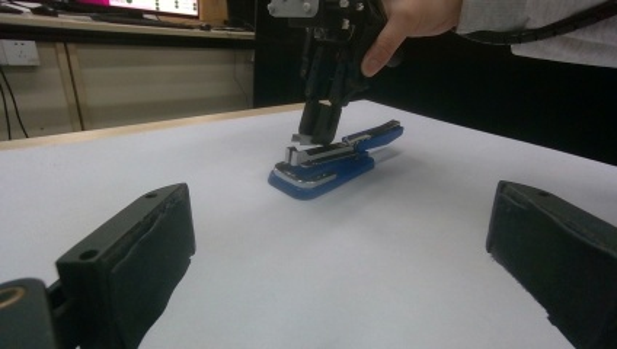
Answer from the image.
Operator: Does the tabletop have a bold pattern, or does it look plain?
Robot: The tabletop looks plain, with a white surface and no bold pattern.
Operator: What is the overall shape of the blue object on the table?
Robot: Long and narrow
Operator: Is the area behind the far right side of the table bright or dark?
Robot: It is very dark, almost black.
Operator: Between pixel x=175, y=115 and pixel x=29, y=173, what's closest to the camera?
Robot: pixel x=29, y=173
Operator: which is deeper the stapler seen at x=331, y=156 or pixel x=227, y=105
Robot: pixel x=227, y=105
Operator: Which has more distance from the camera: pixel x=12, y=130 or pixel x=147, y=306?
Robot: pixel x=12, y=130
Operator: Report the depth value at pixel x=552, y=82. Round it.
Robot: 73 centimeters
